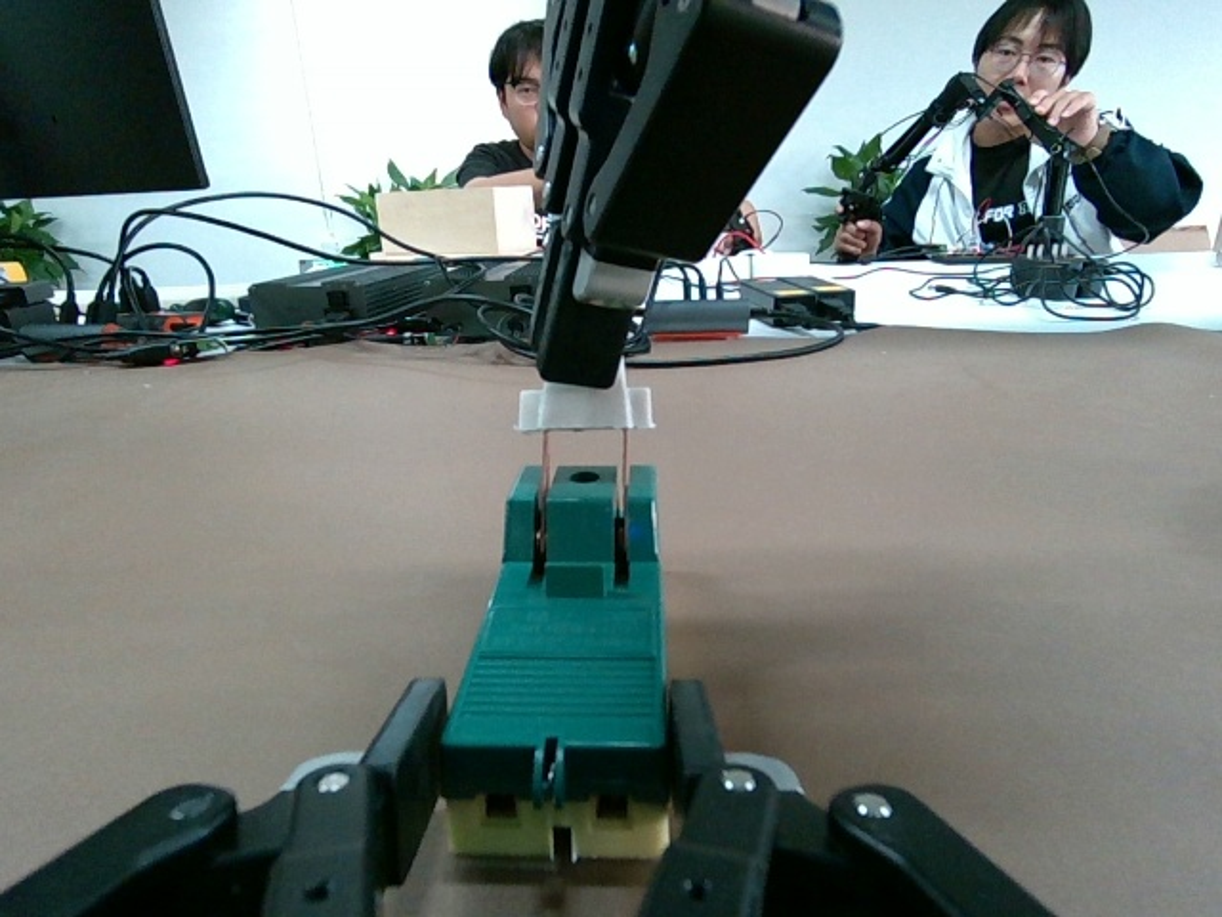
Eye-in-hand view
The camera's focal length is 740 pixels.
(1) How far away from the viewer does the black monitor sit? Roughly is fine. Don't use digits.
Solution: Seven hundred thirty-seven millimetres
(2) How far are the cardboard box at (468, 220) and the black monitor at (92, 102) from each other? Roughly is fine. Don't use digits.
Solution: Four hundred eighty-four millimetres
